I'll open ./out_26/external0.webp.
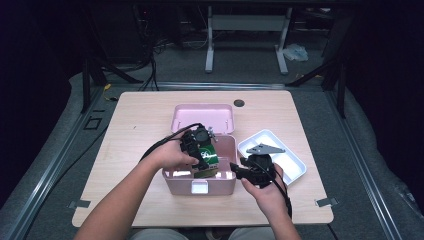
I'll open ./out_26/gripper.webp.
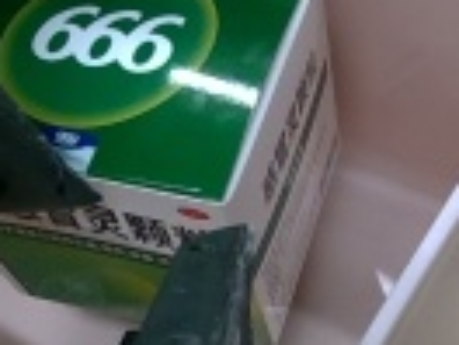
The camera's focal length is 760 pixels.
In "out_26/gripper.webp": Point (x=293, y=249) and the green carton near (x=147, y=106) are 3 inches apart.
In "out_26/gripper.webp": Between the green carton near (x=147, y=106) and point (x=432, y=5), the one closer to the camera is the green carton near (x=147, y=106).
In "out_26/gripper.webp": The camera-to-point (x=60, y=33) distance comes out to 8 inches.
